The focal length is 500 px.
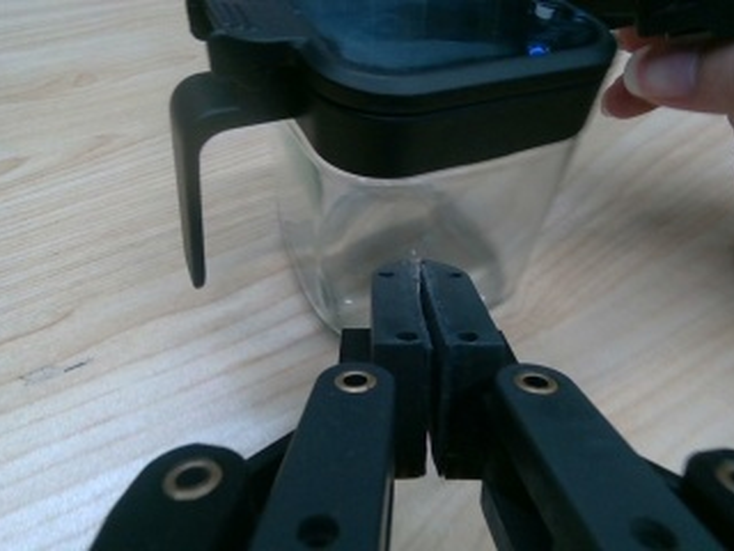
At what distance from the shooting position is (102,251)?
18.0 cm

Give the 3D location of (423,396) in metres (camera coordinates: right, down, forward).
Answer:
(0.009, 0.019, 0.080)

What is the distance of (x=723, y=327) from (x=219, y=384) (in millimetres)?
173

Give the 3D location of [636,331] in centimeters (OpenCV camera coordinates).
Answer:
(9.3, 1.9, 17.1)

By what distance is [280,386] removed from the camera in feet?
0.486

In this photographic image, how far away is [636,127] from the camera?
0.256 metres

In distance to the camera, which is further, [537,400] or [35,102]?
[35,102]

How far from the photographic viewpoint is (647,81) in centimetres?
14.3

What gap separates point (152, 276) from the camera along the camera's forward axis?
173 mm

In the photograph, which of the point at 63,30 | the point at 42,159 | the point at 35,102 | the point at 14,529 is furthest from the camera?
the point at 63,30

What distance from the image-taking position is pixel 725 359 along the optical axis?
0.166 m

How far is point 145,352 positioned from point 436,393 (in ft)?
0.353

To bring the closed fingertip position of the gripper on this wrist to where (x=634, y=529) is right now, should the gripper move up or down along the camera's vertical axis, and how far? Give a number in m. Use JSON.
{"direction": "down", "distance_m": 0.017}

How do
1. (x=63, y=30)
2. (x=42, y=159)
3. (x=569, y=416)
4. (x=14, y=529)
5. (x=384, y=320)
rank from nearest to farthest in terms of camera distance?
(x=569, y=416) → (x=384, y=320) → (x=14, y=529) → (x=42, y=159) → (x=63, y=30)

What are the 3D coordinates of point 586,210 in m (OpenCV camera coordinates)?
(0.093, -0.028, 0.211)

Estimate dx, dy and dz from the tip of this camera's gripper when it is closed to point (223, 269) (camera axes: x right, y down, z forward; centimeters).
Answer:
(-6.1, -1.0, 6.3)

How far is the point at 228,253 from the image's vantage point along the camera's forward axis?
0.182 meters

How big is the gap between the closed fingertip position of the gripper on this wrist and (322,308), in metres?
0.055

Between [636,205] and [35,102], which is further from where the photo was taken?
[35,102]

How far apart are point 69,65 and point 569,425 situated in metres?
0.305

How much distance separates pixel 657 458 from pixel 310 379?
0.103 meters

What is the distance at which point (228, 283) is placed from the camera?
0.567ft

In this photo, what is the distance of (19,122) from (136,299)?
0.131 metres

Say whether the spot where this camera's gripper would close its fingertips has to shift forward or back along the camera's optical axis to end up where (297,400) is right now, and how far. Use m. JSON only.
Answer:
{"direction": "forward", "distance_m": 0.032}

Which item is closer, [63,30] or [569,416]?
[569,416]

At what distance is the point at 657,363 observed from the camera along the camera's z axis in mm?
163

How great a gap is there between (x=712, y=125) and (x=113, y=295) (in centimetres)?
29.9
